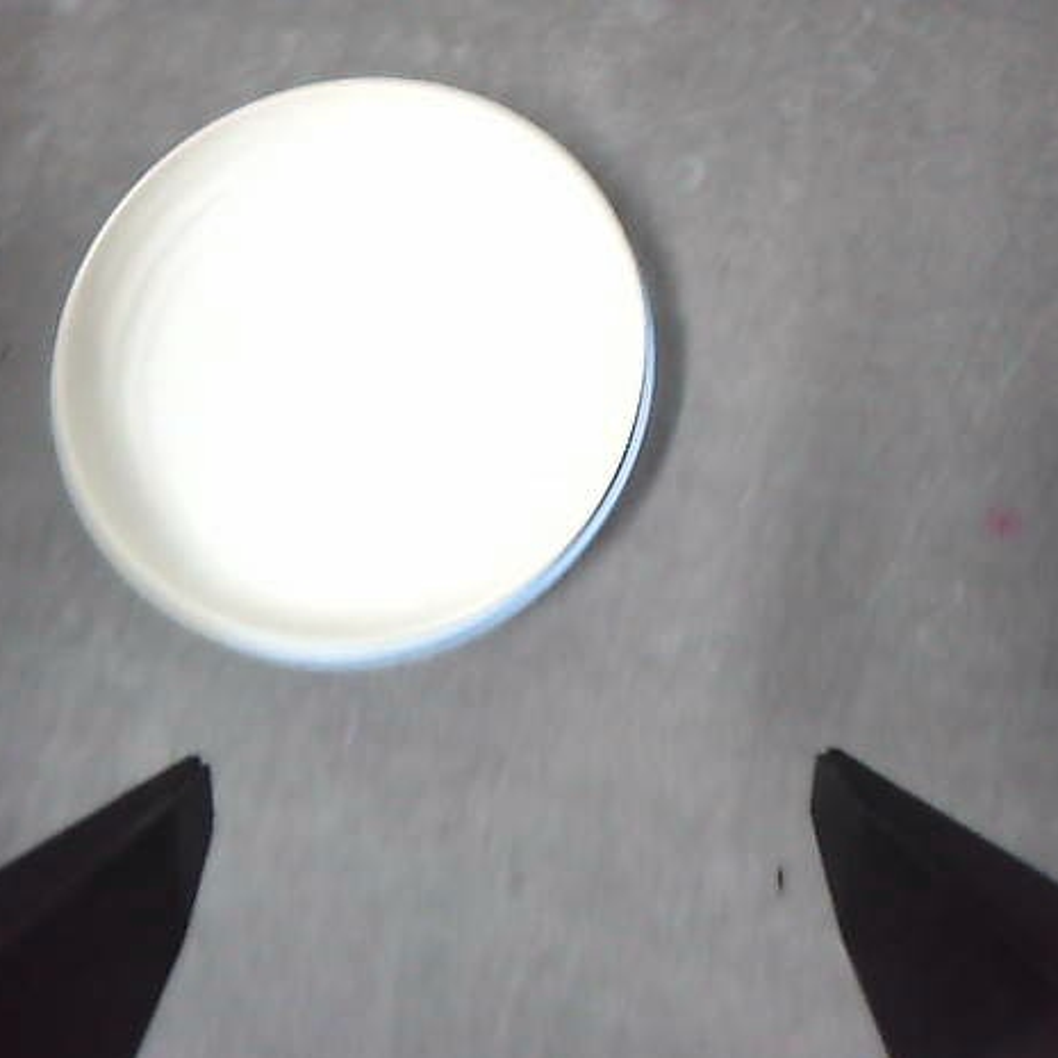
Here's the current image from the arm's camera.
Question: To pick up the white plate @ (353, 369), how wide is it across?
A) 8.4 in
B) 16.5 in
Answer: A

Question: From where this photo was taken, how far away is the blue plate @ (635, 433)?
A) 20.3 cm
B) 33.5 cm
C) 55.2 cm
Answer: B

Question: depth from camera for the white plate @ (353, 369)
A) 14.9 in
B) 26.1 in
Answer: A

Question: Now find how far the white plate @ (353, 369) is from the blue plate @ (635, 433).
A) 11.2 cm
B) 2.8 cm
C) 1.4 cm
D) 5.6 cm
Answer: A

